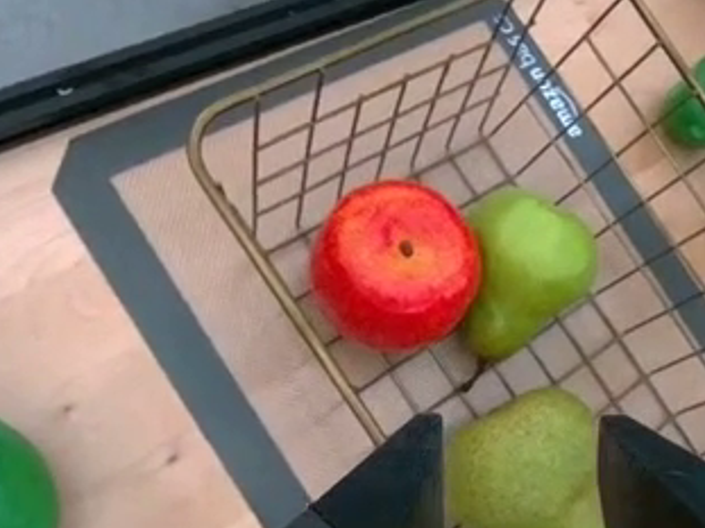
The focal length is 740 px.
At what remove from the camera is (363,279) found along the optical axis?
1.049 ft

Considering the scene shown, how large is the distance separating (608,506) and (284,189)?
32.5 cm

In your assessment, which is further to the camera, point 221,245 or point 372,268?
point 221,245

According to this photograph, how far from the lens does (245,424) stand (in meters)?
0.357

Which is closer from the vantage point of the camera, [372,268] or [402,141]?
[372,268]

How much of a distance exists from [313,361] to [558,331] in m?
0.141

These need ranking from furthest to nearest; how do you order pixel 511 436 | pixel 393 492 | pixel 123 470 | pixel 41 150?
pixel 41 150
pixel 123 470
pixel 511 436
pixel 393 492

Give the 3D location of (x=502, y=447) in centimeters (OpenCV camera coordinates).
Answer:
(6.5, 8.0, 30.8)

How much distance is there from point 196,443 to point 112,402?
42 mm

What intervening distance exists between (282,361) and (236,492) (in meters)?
0.066

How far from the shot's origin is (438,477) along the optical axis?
0.086 meters

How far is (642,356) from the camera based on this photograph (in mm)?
414

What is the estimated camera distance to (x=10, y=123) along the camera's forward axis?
14.36 inches

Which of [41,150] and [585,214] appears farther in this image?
[585,214]

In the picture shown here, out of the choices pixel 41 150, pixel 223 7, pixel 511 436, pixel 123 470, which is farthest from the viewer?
pixel 223 7

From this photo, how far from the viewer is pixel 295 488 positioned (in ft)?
1.154

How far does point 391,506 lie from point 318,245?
26.6cm

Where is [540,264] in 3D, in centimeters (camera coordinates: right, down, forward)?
(8.9, 0.0, 34.0)

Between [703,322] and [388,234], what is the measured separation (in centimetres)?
23.1

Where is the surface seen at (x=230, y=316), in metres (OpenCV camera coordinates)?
(-0.059, 0.026, 0.373)

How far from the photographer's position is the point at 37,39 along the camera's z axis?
1.334 meters

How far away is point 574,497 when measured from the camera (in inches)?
12.14

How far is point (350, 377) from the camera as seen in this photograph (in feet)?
1.230
